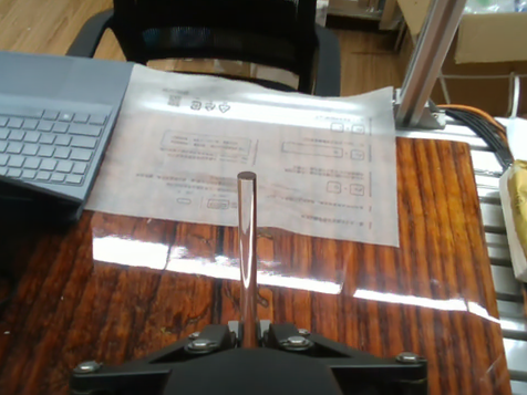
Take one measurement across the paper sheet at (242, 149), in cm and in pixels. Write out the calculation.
True span ≈ 34.0 cm
Endpoints: (113, 135), (395, 167)
Span in pixels = √((395 − 113)² + (167 − 135)²) = 284 px
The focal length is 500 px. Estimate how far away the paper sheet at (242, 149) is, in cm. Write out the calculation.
Distance from the camera = focal length × true span / span in pixels = 500 × 34.0 / 284 = 59.9 cm
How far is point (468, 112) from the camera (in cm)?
63.8
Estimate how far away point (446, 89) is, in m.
1.65
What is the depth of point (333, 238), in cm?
52.9
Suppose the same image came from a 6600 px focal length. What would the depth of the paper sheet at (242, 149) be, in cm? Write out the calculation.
Distance from the camera = focal length × true span / span in pixels = 6600 × 34.0 / 284 = 790.1 cm
